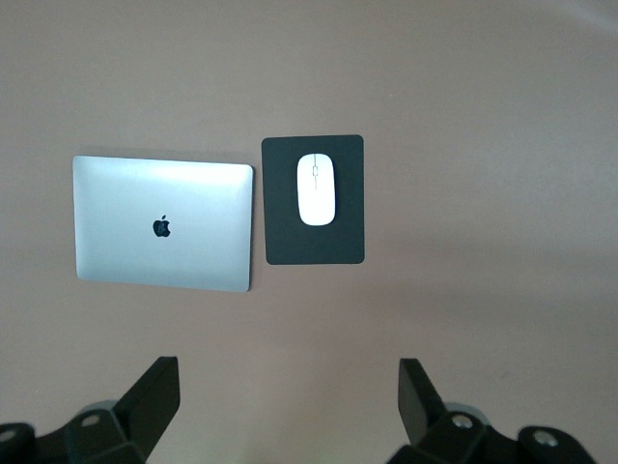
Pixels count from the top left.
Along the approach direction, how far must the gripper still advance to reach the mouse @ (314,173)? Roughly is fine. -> 0.43m in the pointing direction.
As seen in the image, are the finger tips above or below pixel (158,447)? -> The finger tips appear above pixel (158,447) in the image.
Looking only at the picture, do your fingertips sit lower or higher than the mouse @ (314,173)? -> In the picture, the fingertips appear lower than the mouse @ (314,173).
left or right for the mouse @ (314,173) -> Easy: right.
